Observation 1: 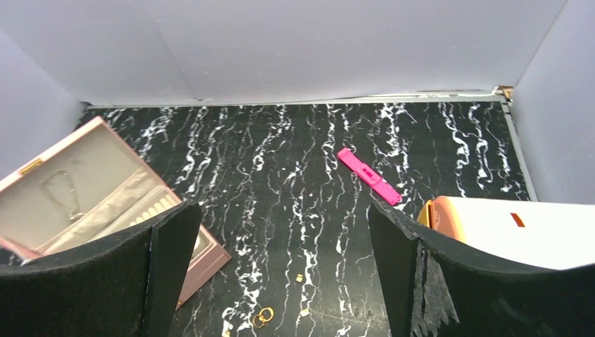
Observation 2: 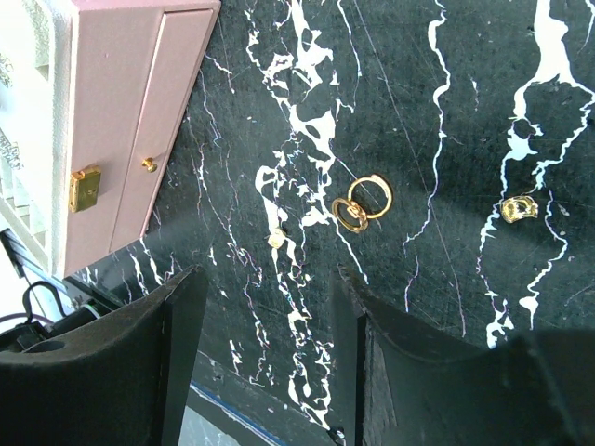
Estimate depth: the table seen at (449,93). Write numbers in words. Sixteen centimetres.
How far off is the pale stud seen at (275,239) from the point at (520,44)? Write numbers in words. Sixteen centimetres.
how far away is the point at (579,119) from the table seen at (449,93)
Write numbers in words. Four centimetres.
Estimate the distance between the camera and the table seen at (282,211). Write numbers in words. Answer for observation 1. Sixty-two centimetres.
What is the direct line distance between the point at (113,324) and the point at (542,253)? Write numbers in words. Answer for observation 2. Sixteen centimetres.
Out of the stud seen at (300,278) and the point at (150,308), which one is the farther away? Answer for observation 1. The stud seen at (300,278).
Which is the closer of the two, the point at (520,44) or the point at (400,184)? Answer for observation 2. The point at (520,44).
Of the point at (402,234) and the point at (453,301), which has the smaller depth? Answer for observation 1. The point at (453,301).
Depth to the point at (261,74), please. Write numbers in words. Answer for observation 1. Seventy-four centimetres.
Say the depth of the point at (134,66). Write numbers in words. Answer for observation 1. Seventy-six centimetres.
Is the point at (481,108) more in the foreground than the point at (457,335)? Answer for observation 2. Yes.
